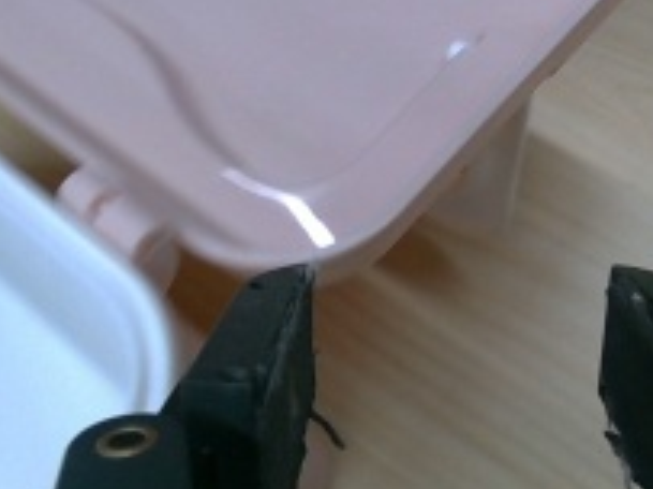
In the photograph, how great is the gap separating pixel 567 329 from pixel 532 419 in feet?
0.10

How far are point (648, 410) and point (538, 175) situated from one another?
0.570ft

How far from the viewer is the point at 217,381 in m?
0.07

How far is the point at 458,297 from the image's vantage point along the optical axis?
23.4cm

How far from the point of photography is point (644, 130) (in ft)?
0.80

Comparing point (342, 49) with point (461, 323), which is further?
point (461, 323)

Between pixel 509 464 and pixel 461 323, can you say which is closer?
pixel 509 464

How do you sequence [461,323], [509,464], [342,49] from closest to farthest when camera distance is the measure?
[342,49] → [509,464] → [461,323]

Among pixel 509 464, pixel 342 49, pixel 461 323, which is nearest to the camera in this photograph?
pixel 342 49

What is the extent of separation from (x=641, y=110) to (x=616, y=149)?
0.02m

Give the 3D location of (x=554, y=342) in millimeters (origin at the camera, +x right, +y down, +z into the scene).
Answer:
(74, 32, 220)

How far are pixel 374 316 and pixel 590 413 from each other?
0.252 feet

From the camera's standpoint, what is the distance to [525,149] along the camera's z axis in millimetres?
250

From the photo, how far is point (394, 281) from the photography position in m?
0.24

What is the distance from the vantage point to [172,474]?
0.207ft

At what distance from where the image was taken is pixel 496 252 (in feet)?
0.78

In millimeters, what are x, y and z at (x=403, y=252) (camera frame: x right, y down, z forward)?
(28, 3, 245)

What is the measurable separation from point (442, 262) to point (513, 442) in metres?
0.07

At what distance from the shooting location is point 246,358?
76 millimetres

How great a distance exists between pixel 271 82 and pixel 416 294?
3.65 inches

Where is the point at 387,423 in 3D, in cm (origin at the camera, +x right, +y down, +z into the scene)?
(2.0, 5.8, 22.2)

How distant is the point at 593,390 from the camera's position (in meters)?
0.21
